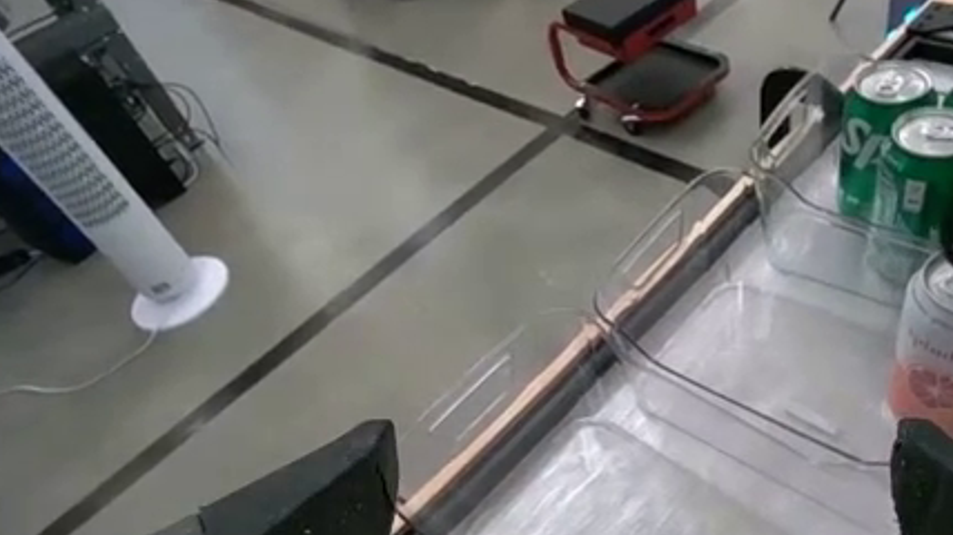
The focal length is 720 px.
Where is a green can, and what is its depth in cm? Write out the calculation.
Pixel: (891, 90)
Endpoints: (839, 194), (910, 63)
Apparent size = √((910 - 839)² + (194 - 63)²) = 149 px
True size ≈ 11.2 cm
Distance = focal length · true size / apparent size = 720 · 11.2 / 149 = 54.1 cm
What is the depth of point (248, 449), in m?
1.763
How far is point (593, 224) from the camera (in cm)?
204.7
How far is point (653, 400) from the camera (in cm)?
54.5
